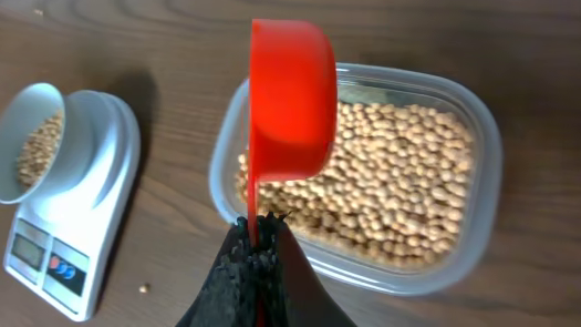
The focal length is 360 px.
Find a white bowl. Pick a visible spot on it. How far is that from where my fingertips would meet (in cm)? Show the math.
Where the fingertips would meet: at (248, 257), depth ≈ 9.5 cm
White bowl: at (39, 101), depth ≈ 37.9 cm
Ahead = object depth - fingertip depth = 37.9 - 9.5 = 28.4 cm
Right of the fingertips ≈ -22.2 cm
Down from the fingertips ≈ -6.0 cm
Distance = √(ahead² + right² + down²) = √(28.4² + (-22.2)² + (-6.0)²) = 36.5 cm
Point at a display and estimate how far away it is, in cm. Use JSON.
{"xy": [27, 251], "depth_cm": 39.7}
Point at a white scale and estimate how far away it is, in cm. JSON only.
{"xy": [64, 226], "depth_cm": 37.1}
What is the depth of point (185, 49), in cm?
39.8
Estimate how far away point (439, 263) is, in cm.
17.5
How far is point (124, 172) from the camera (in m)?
0.354
